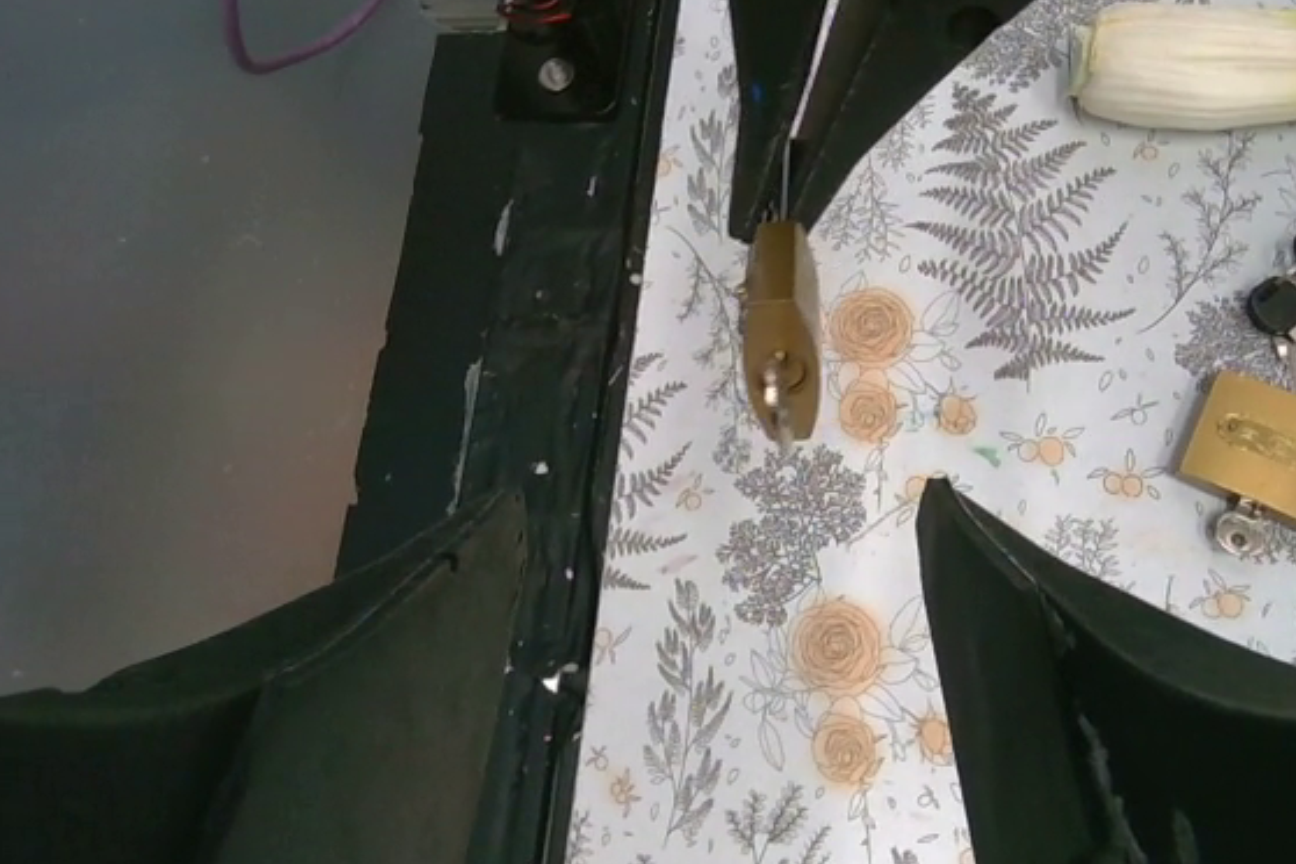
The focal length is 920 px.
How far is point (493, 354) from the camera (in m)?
0.46
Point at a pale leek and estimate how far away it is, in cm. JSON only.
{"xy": [1155, 66], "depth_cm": 40.4}
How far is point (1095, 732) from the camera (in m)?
0.08
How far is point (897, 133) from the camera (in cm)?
45.7
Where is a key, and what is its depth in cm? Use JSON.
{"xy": [1273, 305], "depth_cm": 39.4}
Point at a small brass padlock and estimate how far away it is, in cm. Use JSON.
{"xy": [1269, 449], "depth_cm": 37.4}
